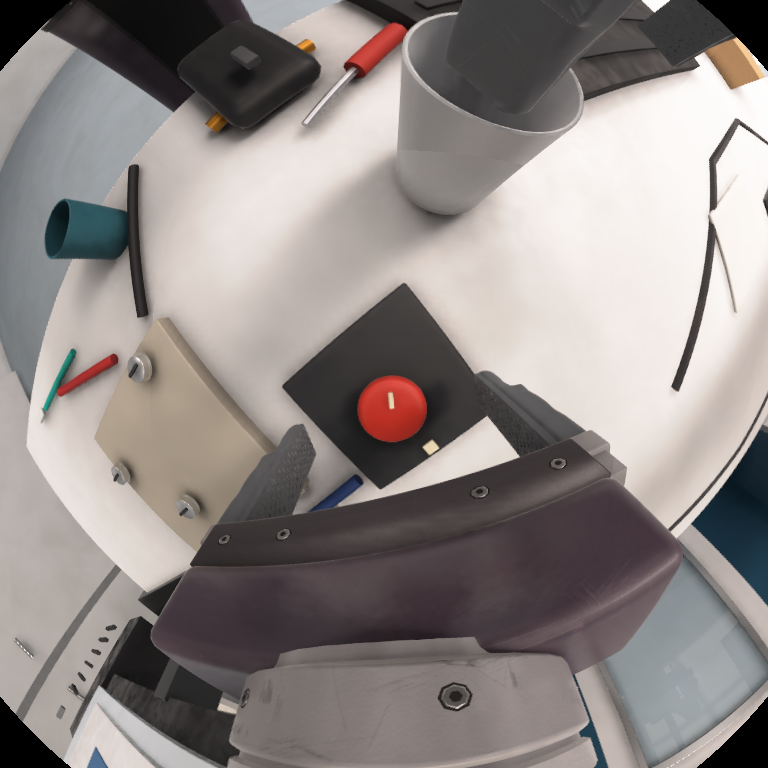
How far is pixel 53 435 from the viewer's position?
0.841 ft

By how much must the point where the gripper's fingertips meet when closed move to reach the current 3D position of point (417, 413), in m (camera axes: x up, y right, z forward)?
(0.001, 0.017, 0.009)

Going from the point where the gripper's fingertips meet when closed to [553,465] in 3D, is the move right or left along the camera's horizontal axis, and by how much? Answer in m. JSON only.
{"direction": "right", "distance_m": 0.036}

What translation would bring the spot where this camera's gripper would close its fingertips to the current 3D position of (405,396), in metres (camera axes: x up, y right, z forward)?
(0.012, 0.009, 0.005)

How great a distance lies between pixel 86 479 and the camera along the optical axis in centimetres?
27.5

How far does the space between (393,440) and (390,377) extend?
43 mm

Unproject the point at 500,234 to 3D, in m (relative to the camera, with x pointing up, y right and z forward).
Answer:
(0.115, 0.089, 0.198)

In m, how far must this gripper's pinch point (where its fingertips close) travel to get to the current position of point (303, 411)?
0.08

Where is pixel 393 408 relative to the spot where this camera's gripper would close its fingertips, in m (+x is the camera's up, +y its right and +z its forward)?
(0.005, 0.001, 0.006)

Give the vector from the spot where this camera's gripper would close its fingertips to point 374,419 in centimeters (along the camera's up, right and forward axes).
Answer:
(-0.3, -1.1, 1.0)

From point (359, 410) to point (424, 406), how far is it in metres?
0.04

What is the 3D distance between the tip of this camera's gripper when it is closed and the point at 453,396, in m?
0.06

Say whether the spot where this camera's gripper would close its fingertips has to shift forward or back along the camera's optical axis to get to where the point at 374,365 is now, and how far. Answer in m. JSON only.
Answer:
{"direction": "forward", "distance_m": 0.028}

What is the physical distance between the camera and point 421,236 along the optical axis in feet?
0.66

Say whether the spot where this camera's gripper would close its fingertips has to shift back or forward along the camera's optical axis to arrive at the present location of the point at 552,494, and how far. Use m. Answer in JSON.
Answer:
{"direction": "back", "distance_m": 0.131}

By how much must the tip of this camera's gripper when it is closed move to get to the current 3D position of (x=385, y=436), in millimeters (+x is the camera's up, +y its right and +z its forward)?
(-15, -4, 14)

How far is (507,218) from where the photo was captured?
7.62 inches

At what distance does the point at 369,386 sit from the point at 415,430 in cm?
4.3

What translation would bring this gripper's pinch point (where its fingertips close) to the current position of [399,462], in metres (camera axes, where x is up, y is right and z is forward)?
(-0.043, 0.008, 0.051)

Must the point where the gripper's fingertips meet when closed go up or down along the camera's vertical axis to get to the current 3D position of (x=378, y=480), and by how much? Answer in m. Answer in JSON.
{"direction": "down", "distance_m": 0.060}
